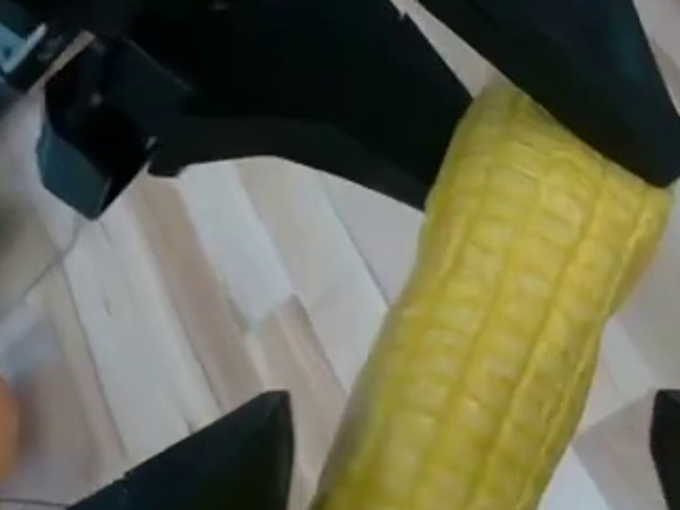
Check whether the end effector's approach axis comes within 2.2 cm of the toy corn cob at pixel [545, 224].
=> no
